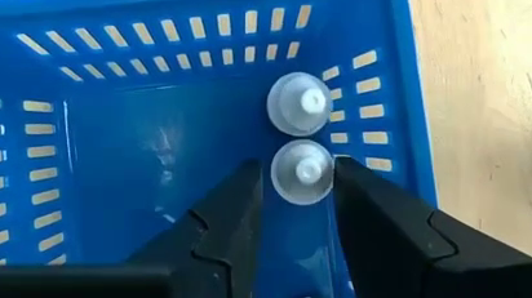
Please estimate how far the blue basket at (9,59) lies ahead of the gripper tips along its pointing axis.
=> The fingertips would come level with the blue basket at (9,59) after a forward move of 9 millimetres.
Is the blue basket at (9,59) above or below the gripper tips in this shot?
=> The blue basket at (9,59) appears above the gripper tips in the shot.
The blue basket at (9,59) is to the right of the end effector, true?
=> nope
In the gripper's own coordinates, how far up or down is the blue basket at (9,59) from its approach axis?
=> For the arm to point straight at the blue basket at (9,59), its up/down shift in the end effector's frame is 30 millimetres up.
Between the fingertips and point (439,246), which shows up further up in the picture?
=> The fingertips are further up in the picture.
